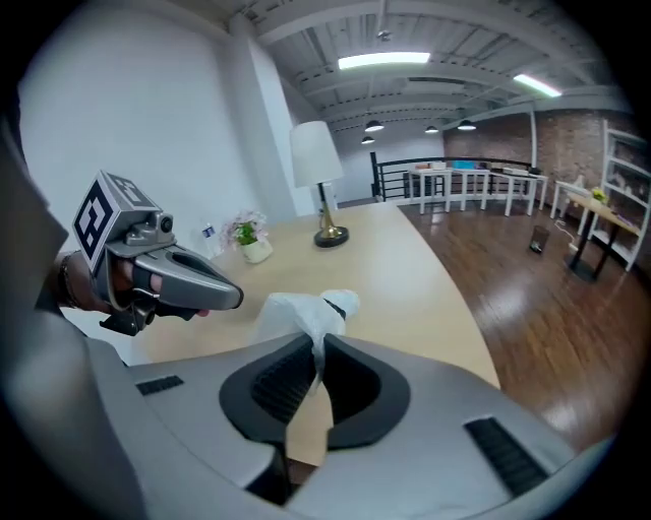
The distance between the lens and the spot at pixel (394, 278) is 30.9 centimetres.
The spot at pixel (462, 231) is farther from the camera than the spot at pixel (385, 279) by 131.1 centimetres.
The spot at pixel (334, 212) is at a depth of 85.9 centimetres.
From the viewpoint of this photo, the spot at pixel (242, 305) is 35.7 centimetres away.
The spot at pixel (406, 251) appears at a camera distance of 38.0 centimetres.
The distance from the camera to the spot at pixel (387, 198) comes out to 326.8 centimetres.
